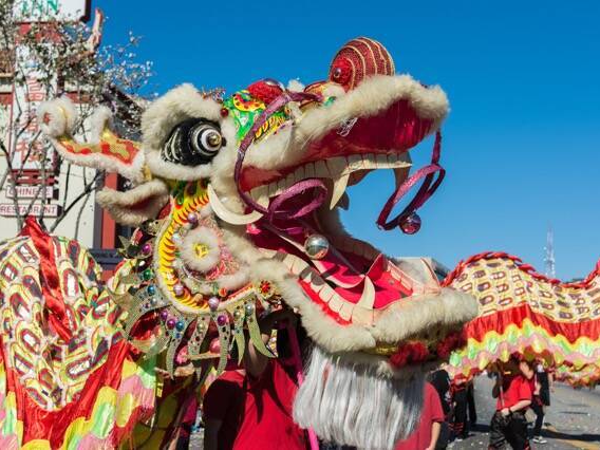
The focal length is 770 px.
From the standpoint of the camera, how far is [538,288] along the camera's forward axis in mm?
6379

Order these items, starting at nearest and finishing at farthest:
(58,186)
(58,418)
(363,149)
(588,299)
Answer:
1. (363,149)
2. (58,418)
3. (588,299)
4. (58,186)

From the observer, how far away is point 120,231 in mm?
17612

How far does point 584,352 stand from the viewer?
20.2 feet

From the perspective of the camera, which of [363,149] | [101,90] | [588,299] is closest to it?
[363,149]

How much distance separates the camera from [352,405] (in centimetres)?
206

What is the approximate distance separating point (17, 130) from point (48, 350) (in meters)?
11.3

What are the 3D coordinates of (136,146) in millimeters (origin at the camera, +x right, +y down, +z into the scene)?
(-555, -268, 2605)

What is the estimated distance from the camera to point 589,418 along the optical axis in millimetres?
14671

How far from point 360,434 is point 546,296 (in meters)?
4.67

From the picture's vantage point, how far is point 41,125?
8.57 feet

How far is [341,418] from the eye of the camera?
2.07 m

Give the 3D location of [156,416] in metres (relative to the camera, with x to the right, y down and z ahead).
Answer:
(-0.46, 0.62, 2.49)

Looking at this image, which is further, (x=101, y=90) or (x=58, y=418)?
(x=101, y=90)

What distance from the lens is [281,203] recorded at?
7.26 ft

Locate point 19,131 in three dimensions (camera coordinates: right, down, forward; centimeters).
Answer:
(-481, -160, 1310)

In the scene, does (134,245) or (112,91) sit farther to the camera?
(112,91)

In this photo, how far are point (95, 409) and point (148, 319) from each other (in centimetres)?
33

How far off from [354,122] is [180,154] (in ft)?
2.05

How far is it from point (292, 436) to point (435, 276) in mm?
758

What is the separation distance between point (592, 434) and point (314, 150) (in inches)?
449

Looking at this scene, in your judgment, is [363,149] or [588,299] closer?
[363,149]

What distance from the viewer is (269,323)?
238 centimetres
